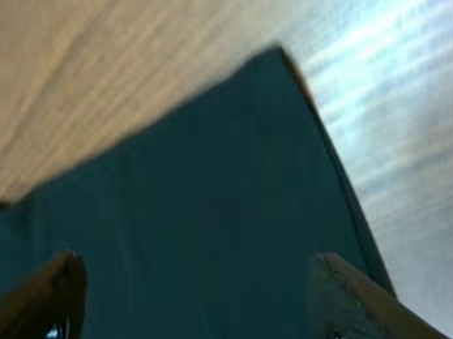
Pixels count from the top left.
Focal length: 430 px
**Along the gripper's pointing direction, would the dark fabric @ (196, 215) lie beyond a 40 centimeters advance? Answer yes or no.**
no

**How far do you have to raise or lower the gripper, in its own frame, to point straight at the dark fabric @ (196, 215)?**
down 10.8 centimeters

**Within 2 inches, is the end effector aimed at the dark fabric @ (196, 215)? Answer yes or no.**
no

